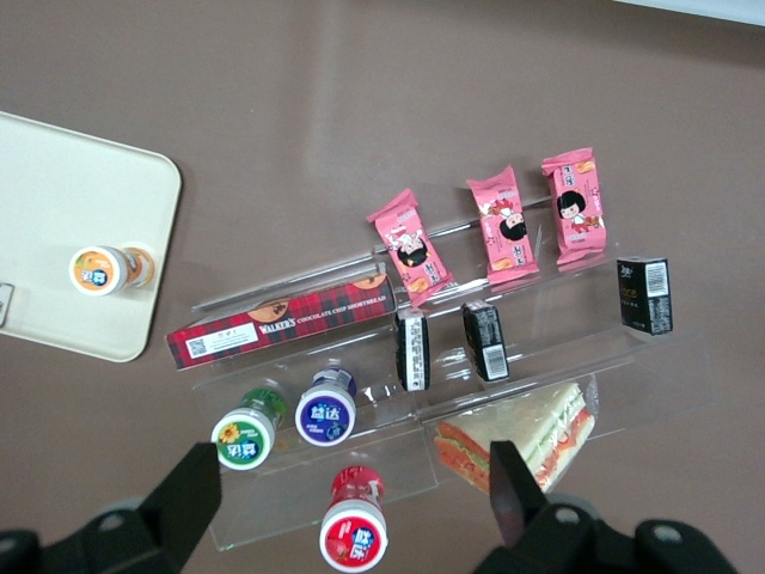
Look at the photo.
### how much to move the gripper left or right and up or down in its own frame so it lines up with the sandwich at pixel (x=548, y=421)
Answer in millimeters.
right: 145 and down: 90

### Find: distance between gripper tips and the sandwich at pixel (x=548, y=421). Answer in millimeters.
283

